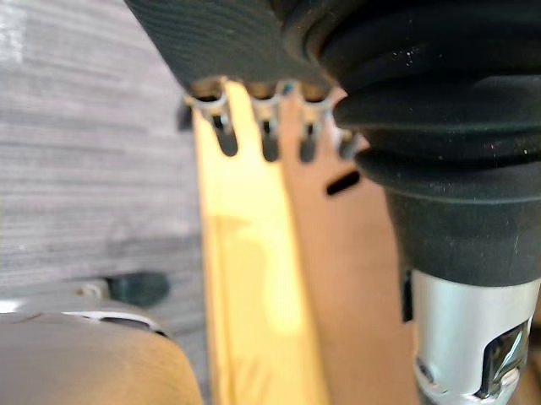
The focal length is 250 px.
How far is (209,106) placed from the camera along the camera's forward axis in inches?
5.25

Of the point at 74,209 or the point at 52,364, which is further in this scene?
the point at 74,209

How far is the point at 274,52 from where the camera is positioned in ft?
0.27

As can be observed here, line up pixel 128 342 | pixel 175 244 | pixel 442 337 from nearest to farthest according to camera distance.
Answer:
pixel 442 337
pixel 128 342
pixel 175 244

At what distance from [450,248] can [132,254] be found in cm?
55.8

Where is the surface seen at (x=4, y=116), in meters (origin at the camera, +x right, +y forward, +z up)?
(-0.502, 0.461, 0.174)

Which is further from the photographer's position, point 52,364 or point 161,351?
point 161,351

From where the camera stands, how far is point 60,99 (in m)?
0.52

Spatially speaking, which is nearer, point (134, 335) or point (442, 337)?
point (442, 337)

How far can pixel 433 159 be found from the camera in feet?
0.18

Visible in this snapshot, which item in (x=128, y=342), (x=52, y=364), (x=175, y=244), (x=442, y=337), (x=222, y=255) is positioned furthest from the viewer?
(x=175, y=244)

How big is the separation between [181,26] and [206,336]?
1.880 ft

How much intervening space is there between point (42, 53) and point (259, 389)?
0.76m

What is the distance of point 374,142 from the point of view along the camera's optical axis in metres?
0.07

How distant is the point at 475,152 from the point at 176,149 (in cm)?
64.6

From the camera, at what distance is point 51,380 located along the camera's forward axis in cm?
9.5

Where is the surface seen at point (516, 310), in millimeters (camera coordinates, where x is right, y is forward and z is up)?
(57, 61, -24)

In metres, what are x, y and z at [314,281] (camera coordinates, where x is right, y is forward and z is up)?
(0.062, 0.439, -0.121)

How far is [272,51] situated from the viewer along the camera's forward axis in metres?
0.08

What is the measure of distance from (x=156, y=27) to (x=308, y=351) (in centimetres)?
46.4

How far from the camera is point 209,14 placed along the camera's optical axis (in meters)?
0.07

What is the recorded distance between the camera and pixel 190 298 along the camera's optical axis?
0.54m
